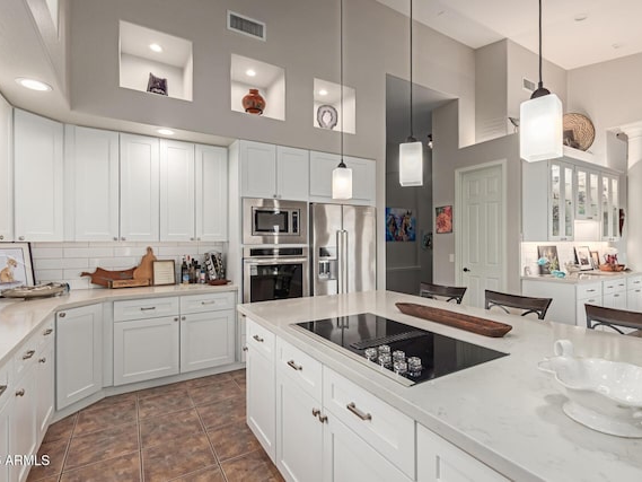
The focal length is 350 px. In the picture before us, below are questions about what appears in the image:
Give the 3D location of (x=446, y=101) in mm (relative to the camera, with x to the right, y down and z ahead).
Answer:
(1925, -2142, 5318)

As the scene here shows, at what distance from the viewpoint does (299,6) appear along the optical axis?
4.03 metres

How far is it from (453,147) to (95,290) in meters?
4.92

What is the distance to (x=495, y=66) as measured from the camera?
16.9 ft

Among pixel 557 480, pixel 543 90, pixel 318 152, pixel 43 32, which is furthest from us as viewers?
pixel 318 152

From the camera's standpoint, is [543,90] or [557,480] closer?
[557,480]

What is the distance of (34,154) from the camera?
2948 mm

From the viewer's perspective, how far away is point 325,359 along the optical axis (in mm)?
1403

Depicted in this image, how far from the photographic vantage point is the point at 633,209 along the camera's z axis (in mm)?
5388

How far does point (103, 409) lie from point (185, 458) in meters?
1.12

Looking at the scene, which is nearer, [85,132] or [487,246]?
[85,132]

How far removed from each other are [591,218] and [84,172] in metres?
6.26

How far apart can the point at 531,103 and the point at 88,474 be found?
305 cm

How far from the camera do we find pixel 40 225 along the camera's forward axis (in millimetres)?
2986

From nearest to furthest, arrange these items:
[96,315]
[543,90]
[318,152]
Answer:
[543,90]
[96,315]
[318,152]

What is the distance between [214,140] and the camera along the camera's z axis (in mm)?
3693

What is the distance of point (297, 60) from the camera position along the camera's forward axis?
4.04 meters

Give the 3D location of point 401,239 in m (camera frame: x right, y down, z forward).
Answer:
(1.70, -0.02, 7.35)

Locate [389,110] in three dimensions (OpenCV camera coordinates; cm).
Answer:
(118, -223, 594)

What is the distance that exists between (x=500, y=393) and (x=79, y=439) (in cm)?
274

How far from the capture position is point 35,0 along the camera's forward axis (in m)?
1.73

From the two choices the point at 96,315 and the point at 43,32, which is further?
the point at 96,315

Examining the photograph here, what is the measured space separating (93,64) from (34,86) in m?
0.66
